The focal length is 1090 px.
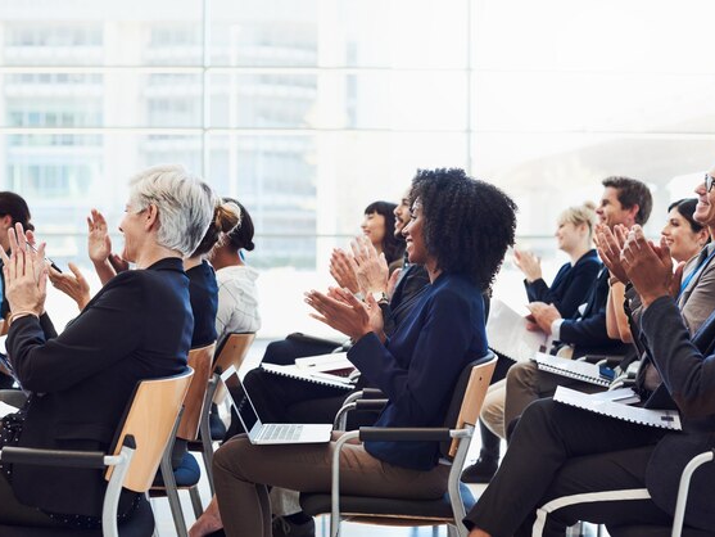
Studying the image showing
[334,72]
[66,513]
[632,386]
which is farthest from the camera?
[334,72]

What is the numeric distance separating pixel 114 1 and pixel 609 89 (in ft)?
16.5

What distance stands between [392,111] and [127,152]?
2.82 m

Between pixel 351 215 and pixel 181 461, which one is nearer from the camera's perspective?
pixel 181 461

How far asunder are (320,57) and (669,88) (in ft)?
11.4

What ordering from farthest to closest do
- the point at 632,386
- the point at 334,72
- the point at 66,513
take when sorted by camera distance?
the point at 334,72 > the point at 632,386 > the point at 66,513

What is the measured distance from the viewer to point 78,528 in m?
2.40

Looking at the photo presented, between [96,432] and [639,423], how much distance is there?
3.93 ft

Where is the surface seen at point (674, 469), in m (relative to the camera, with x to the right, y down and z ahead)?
(0.66, 0.42, 2.27)

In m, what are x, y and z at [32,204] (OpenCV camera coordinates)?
(-3.35, -0.66, 11.28)

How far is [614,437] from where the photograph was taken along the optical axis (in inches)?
98.4

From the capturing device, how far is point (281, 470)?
2701mm

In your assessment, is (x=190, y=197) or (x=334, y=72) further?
(x=334, y=72)

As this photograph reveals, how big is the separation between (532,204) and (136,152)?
13.5ft

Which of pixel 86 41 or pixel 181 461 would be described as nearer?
pixel 181 461

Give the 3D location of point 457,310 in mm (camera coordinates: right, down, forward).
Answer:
(246, 103, 2683)

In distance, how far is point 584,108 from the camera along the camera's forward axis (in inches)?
415

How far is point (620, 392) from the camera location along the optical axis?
112 inches

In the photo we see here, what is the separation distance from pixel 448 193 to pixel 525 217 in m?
8.41

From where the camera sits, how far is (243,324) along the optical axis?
4.14m

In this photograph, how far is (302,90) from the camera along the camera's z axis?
36.4 ft

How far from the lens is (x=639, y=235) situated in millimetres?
2353

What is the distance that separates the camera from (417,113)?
33.7 feet
